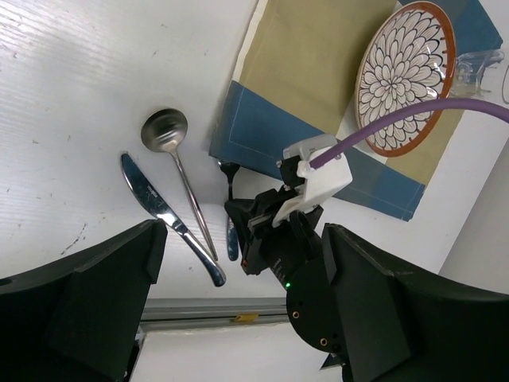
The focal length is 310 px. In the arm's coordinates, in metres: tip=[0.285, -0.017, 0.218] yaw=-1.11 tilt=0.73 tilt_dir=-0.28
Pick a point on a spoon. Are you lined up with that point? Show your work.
Spoon: at (165, 129)
Where the gripper would land if lowered straight down: (145, 148)
Offset right in the image ≈ 0.018 m
Offset up in the image ≈ 0.019 m
Image right, in the arm's axes = (cos(yaw), sin(yaw)) = (cos(-1.11), sin(-1.11)) = (0.445, -0.896)
Image up, in the arm's axes = (-sin(yaw), cos(yaw)) = (0.896, 0.445)
Move = offset right * image right + offset up * image up = 0.018 * (0.445, -0.896) + 0.019 * (0.896, 0.445) = (0.025, -0.008) m
Target = tip + move = (0.285, -0.017) + (0.025, -0.008) = (0.310, -0.025) m
Length of the move = sqrt(0.025^2 + (-0.008)^2) = 0.026 m
Lined up (within 0.02 m)? 0.026 >= 0.02, so no
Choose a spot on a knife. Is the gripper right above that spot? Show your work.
Knife: at (149, 198)
Where the gripper would land if lowered straight down: (145, 148)
Offset right in the image ≈ 0.000 m
Offset up in the image ≈ -0.057 m
Image right, in the arm's axes = (cos(yaw), sin(yaw)) = (cos(-1.11), sin(-1.11)) = (0.445, -0.896)
Image up, in the arm's axes = (-sin(yaw), cos(yaw)) = (0.896, 0.445)
Move = offset right * image right + offset up * image up = 0.000 * (0.445, -0.896) + (-0.057) * (0.896, 0.445) = (-0.051, -0.025) m
Target = tip + move = (0.285, -0.017) + (-0.051, -0.025) = (0.234, -0.042) m
Length of the move = sqrt((-0.051)^2 + (-0.025)^2) = 0.057 m
Lined up (within 0.02 m)? 0.057 >= 0.02, so no
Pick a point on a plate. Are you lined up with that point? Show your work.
Plate: at (409, 61)
Where the gripper would land if lowered straight down: (145, 148)
Offset right in the image ≈ 0.385 m
Offset up in the image ≈ 0.088 m
Image right, in the arm's axes = (cos(yaw), sin(yaw)) = (cos(-1.11), sin(-1.11)) = (0.445, -0.896)
Image up, in the arm's axes = (-sin(yaw), cos(yaw)) = (0.896, 0.445)
Move = offset right * image right + offset up * image up = 0.385 * (0.445, -0.896) + 0.088 * (0.896, 0.445) = (0.250, -0.306) m
Target = tip + move = (0.285, -0.017) + (0.250, -0.306) = (0.535, -0.323) m
Length of the move = sqrt(0.250^2 + (-0.306)^2) = 0.395 m
Lined up (within 0.02 m)? 0.395 >= 0.02, so no
